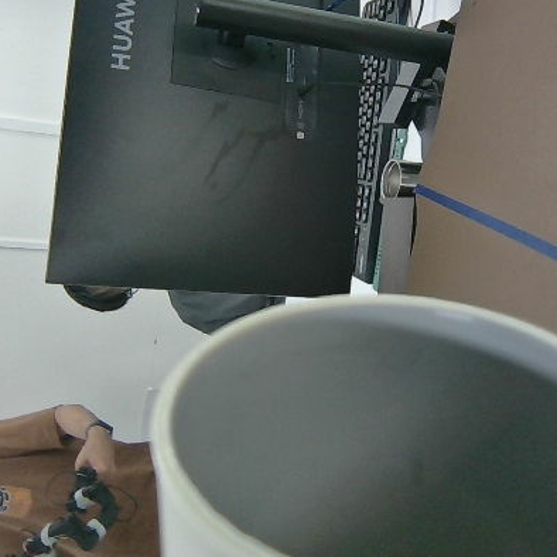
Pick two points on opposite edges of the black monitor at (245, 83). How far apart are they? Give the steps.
Actual span ≈ 31.0 cm
Opposite edges: (68, 77), (355, 88)
Span in the image = √((355 − 68)² + (88 − 77)²) = 287 px
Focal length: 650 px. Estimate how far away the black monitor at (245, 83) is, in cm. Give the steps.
Depth = focal length × actual span ÷ span in the image = 650 × 31.0 ÷ 287 = 70.2 cm
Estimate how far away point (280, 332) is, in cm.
14.3
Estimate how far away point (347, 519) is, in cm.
15.4
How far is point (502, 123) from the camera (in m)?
0.542
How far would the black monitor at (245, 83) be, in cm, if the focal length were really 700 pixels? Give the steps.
Depth = focal length × actual span ÷ span in the image = 700 × 31.0 ÷ 287 = 75.6 cm
